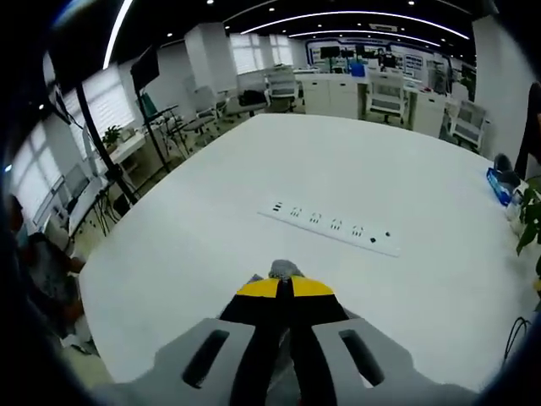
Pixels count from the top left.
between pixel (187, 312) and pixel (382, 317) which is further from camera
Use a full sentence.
As for pixel (187, 312) and pixel (382, 317), the farther away is pixel (187, 312).
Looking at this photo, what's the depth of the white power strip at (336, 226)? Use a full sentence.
The z-distance from the camera to the white power strip at (336, 226) is 32.0 cm.
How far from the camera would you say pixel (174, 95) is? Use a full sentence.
The picture puts pixel (174, 95) at a depth of 326.5 cm.
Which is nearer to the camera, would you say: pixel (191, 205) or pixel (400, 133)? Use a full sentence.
From the camera's viewpoint, the closer of pixel (191, 205) and pixel (400, 133) is pixel (191, 205).
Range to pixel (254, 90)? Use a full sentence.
The distance from the camera to pixel (254, 90) is 211.1 cm.
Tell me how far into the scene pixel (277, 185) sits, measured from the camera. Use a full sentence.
From the viewpoint of this photo, pixel (277, 185) is 43.4 cm away.
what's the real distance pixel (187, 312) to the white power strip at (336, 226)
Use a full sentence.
The Euclidean distance from pixel (187, 312) to the white power strip at (336, 226) measures 31.0 cm.
